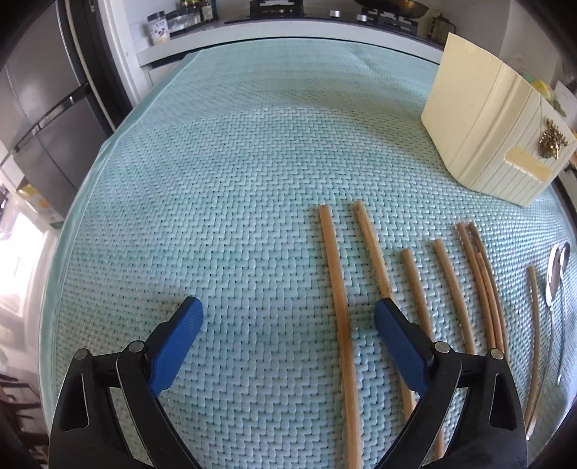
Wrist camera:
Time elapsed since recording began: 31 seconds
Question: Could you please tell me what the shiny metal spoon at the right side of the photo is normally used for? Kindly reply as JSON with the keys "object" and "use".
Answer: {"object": "spoon", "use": "eating, stirring or serving food"}

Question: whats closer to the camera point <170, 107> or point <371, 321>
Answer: Point <371, 321>.

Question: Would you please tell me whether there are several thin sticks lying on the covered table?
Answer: Yes, there are several.

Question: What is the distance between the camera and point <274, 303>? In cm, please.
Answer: About 11.5 centimeters.

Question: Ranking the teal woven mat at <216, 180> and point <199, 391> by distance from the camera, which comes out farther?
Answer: The teal woven mat at <216, 180>.

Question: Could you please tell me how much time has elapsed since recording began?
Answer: 31 seconds have elapsed since recording began.

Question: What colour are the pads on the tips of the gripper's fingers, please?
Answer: Dark blue

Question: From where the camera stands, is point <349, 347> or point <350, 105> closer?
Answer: Point <349, 347>.

